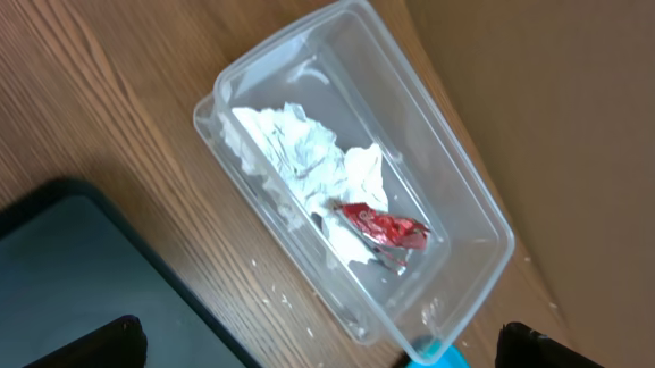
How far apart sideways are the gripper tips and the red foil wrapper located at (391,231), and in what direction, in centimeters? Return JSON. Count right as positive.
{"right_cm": 7.6}
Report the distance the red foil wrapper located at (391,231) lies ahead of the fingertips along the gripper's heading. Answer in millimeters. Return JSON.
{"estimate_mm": 287}
